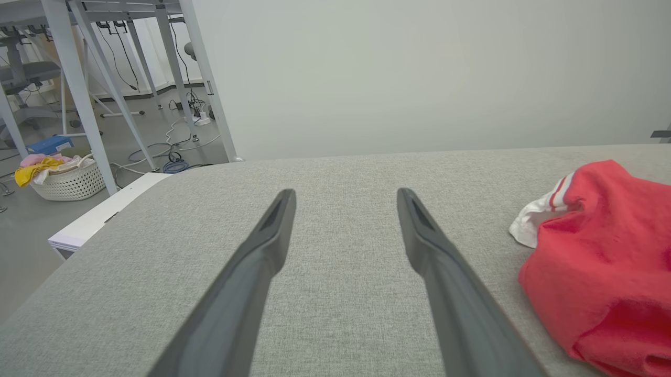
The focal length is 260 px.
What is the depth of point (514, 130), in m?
0.65
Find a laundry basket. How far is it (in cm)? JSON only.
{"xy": [73, 185], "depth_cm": 101.0}
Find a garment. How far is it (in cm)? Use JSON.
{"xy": [595, 273], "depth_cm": 15.7}
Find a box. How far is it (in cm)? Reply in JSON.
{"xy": [47, 147], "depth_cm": 113.2}
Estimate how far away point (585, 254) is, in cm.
17.8
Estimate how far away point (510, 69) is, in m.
0.57
